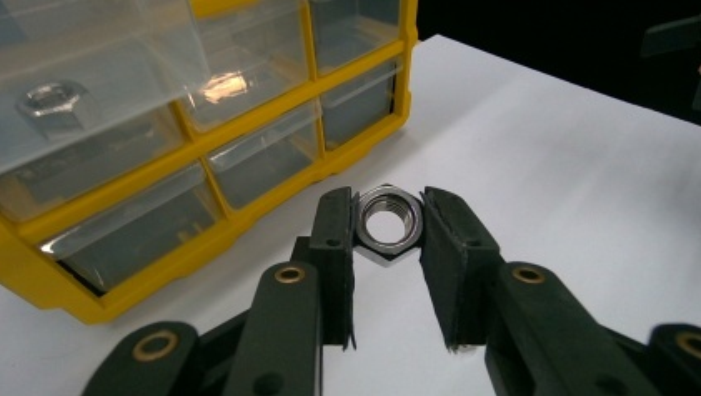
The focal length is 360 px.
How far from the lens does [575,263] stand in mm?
332

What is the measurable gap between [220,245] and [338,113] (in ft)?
0.589

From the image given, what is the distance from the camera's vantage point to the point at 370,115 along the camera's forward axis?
0.428m

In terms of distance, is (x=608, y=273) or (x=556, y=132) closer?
(x=608, y=273)

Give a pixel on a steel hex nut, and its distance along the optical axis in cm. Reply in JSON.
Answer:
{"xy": [385, 223], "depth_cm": 36.9}

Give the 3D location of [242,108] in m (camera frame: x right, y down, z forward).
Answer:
(-0.088, -0.073, 0.294)

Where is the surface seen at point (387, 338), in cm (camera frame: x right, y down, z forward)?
(3.0, 11.4, 29.2)

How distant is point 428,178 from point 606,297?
20.0 centimetres

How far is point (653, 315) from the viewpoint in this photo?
29.7cm

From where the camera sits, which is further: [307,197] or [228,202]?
[307,197]

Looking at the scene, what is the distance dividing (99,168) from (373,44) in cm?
26.2

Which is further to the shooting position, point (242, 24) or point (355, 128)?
point (355, 128)

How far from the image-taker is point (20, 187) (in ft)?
0.705

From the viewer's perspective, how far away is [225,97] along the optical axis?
0.918ft

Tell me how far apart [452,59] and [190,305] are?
1.730ft

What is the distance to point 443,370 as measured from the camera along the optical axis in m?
0.275

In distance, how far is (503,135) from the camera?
0.460 metres

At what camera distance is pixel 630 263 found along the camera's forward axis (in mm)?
330
